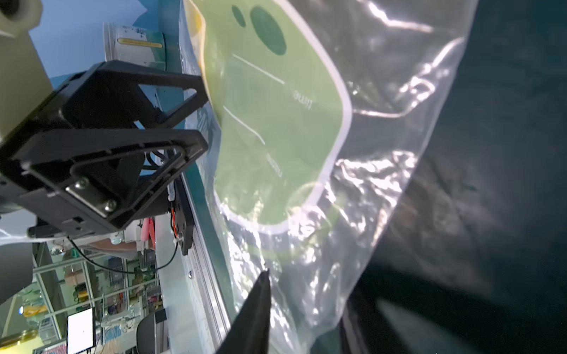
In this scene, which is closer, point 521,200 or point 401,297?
point 521,200

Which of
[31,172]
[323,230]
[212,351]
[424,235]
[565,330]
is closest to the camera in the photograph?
[565,330]

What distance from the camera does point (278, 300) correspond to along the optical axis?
11.7 centimetres

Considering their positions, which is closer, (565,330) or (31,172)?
(565,330)

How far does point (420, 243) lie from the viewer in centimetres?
6.9

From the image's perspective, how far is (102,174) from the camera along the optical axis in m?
0.15

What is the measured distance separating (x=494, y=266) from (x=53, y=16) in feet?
2.38

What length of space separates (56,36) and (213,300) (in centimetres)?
59.9

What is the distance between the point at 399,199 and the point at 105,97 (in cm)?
20.5

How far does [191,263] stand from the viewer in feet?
1.12

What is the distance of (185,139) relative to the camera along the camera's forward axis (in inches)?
5.62

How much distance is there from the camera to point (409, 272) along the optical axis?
74 mm

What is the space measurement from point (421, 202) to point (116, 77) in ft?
0.69

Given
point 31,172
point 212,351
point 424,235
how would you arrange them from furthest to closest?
point 212,351
point 31,172
point 424,235

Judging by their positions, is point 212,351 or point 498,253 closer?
point 498,253

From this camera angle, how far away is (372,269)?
0.280 ft

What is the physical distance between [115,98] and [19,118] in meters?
0.06

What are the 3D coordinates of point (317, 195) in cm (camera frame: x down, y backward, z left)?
(0.6, -8.9, -1.3)

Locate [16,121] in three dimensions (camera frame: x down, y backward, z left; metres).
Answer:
(-0.029, -0.137, 0.145)

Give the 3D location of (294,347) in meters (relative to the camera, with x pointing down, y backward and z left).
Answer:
(0.074, -0.117, -0.006)

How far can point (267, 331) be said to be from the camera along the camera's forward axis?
89 millimetres

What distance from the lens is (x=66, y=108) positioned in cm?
14.7

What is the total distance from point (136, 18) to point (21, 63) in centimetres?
49.3
